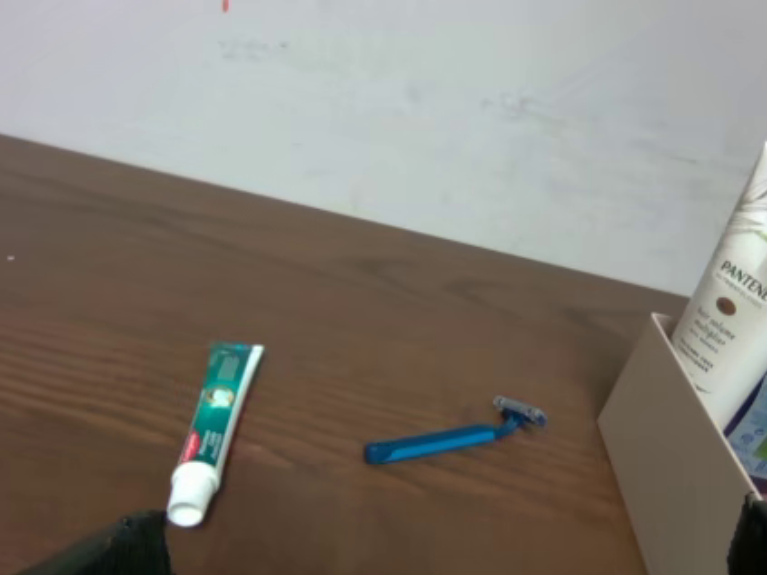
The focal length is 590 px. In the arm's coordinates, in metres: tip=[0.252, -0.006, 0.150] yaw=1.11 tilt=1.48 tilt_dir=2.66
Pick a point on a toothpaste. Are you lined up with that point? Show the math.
Toothpaste: at (236, 356)
Spot straight below the gripper: below the image
Gap right in the image ~ -0.086 m
Gap up in the image ~ 0.230 m
Image right, in the arm's axes = (cos(yaw), sin(yaw)) = (cos(1.11), sin(1.11)) = (0.445, 0.896)
Image up, in the arm's axes = (-sin(yaw), cos(yaw)) = (-0.896, 0.445)
Move = gap right * image right + gap up * image up = -0.086 * (0.445, 0.896) + 0.230 * (-0.896, 0.445) = (-0.244, 0.025) m
New position = tip + move = (0.252, -0.006) + (-0.244, 0.025) = (0.008, 0.019) m
Distance to move = sqrt((-0.244)**2 + 0.025**2) = 0.245 m
Lined up (within 0.02 m)? 0.245 >= 0.02, so no
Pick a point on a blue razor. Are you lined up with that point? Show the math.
Blue razor: at (421, 445)
Spot straight below the gripper: below the image
Gap right in the image ~ 0.031 m
Gap up in the image ~ 0.191 m
Image right, in the arm's axes = (cos(yaw), sin(yaw)) = (cos(1.11), sin(1.11)) = (0.445, 0.896)
Image up, in the arm's axes = (-sin(yaw), cos(yaw)) = (-0.896, 0.445)
Move = gap right * image right + gap up * image up = 0.031 * (0.445, 0.896) + 0.191 * (-0.896, 0.445) = (-0.157, 0.113) m
New position = tip + move = (0.252, -0.006) + (-0.157, 0.113) = (0.095, 0.107) m
Distance to move = sqrt((-0.157)**2 + 0.113**2) = 0.193 m
Lined up (within 0.02 m)? 0.193 >= 0.02, so no
